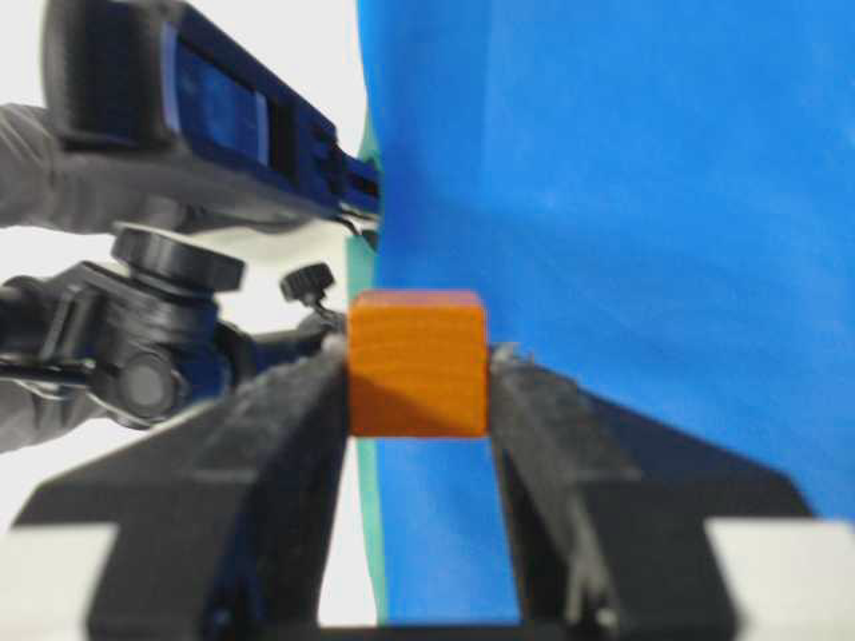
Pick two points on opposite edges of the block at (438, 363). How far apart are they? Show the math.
Real size ≈ 2.4 cm
Edge pixels: (348, 363), (488, 363)
Size in pixels = 488 - 348 = 140 px
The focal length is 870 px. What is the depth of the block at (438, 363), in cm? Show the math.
Distance from the camera = focal length · real size / size in pixels = 870 · 2.4 / 140 = 14.9 cm
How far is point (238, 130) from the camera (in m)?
0.20
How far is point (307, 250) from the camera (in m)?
1.07
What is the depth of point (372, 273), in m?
0.38
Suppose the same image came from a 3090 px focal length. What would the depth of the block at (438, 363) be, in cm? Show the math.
Distance from the camera = focal length · real size / size in pixels = 3090 · 2.4 / 140 = 53.0 cm
